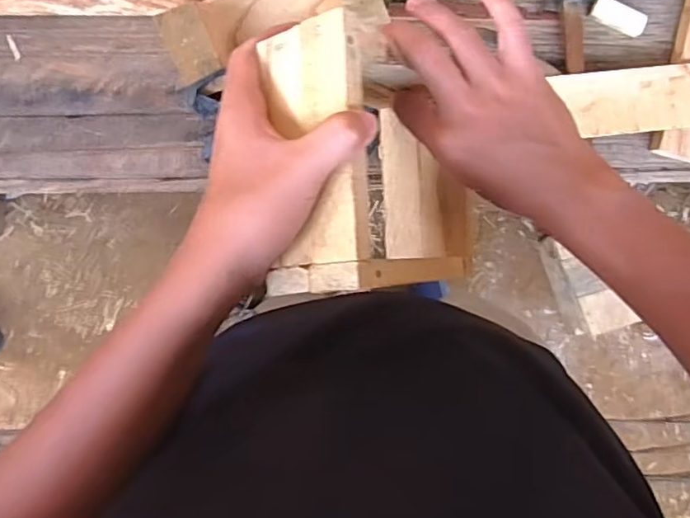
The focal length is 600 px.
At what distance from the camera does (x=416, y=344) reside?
42.2 cm

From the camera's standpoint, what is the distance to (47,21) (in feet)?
2.722

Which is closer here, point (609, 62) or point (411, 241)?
point (411, 241)

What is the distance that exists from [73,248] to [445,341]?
4.418 ft

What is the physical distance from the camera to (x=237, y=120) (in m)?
0.329

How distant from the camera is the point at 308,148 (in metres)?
0.298

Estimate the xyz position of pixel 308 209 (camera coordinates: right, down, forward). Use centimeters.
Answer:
(-1.8, -2.8, 32.0)

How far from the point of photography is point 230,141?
1.074ft

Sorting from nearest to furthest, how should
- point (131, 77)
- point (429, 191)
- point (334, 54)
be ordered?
point (334, 54) < point (429, 191) < point (131, 77)

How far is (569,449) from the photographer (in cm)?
35.0

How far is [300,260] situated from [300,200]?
0.130 ft

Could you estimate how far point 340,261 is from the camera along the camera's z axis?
31.5 cm

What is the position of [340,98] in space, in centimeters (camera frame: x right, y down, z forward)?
(-0.2, -8.6, 31.2)

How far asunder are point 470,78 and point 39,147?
72.3 centimetres

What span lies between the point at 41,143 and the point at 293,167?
0.703 m

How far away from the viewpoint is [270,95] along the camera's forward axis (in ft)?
1.124

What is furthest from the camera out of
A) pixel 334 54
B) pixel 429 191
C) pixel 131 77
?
pixel 131 77

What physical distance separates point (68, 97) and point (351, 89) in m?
0.678

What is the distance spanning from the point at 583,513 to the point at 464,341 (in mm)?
124

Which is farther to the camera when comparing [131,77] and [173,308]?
[131,77]

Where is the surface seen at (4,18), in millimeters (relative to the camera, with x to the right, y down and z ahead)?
(-463, -333, 825)

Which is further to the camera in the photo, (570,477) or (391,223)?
(391,223)

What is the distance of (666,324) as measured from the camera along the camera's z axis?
0.344m
